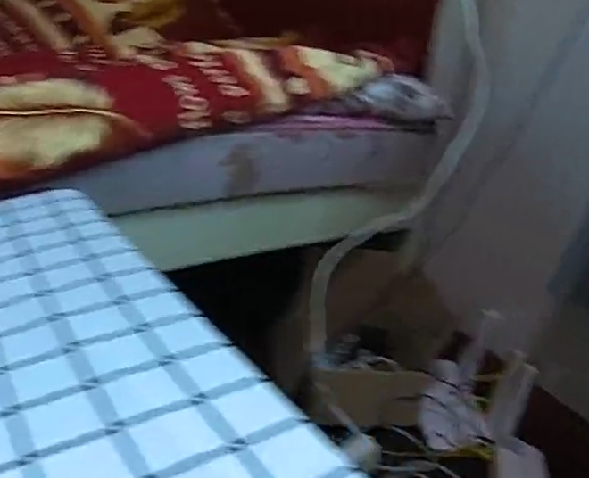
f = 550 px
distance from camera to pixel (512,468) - 76.5 cm
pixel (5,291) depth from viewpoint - 35.0 cm
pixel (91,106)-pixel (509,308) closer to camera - Pixel (91,106)
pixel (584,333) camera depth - 85.7 cm
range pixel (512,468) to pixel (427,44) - 78.5 cm
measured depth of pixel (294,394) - 88.0 cm
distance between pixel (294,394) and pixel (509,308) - 44.9 cm
